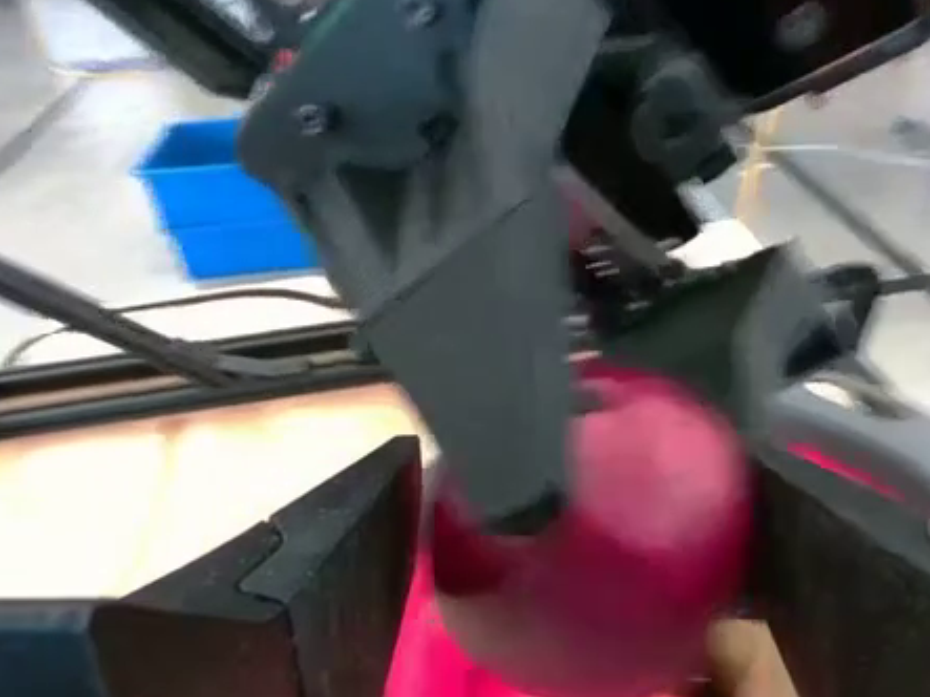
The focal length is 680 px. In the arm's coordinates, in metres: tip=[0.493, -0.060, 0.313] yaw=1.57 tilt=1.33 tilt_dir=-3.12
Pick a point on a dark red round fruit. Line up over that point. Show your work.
Dark red round fruit: pixel (607, 519)
Where the gripper would land: (569, 460)
Gap right in the picture ≈ 0.004 m
Gap up in the picture ≈ -0.024 m
Picture right, in the arm's axes = (cos(yaw), sin(yaw)) = (cos(1.57), sin(1.57)) = (0.001, 1.000)
Picture up, in the arm's axes = (-sin(yaw), cos(yaw)) = (-1.000, 0.001)
Move = gap right · picture right + gap up · picture up = 0.004 · (0.001, 1.000) + (-0.024) · (-1.000, 0.001) = (0.024, 0.004) m
New position = tip + move = (0.493, -0.060) + (0.024, 0.004) = (0.517, -0.056) m
Length of the move = √(0.024² + 0.004²) = 0.024 m
Lined up already (within 0.02 m)? 0.024 ≥ 0.02, so no
